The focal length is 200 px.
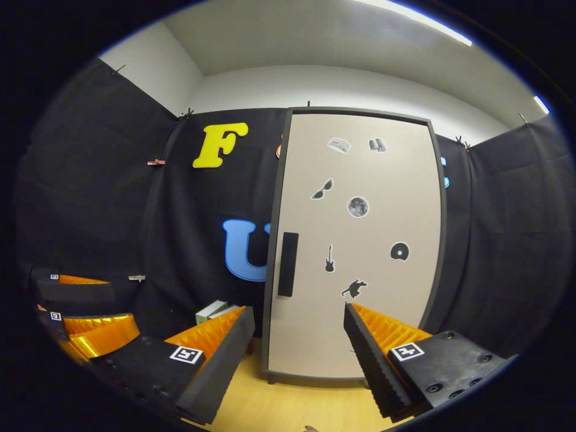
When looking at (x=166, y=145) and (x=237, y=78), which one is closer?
(x=166, y=145)

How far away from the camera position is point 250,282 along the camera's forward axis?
0.864 meters

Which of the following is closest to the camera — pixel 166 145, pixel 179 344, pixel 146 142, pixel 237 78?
pixel 179 344

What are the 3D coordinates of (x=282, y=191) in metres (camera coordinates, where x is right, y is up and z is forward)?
(-0.013, 0.062, 0.426)

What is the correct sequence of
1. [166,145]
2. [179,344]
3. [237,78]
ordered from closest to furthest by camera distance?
[179,344] < [166,145] < [237,78]

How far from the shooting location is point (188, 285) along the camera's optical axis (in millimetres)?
879

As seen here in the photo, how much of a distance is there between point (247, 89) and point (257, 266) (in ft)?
4.260

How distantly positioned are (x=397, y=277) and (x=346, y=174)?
0.905 ft

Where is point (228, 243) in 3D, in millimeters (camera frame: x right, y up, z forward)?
(-286, -148, 887)

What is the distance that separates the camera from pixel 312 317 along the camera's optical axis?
370mm

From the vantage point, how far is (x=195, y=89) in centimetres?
107.9

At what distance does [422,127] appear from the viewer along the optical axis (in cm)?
36.1

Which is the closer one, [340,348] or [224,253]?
[340,348]

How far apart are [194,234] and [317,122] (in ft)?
2.688

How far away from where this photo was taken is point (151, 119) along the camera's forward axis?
810mm

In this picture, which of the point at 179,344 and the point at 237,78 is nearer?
the point at 179,344

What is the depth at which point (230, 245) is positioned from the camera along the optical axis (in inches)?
34.86

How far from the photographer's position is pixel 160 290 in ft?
2.806

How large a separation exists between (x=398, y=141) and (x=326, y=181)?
0.218 metres

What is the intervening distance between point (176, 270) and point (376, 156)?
1072 mm

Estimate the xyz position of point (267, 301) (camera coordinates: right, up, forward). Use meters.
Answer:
(-0.049, -0.219, 0.394)

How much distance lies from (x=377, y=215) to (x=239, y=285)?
0.764 m

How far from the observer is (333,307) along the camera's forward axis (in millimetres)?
364
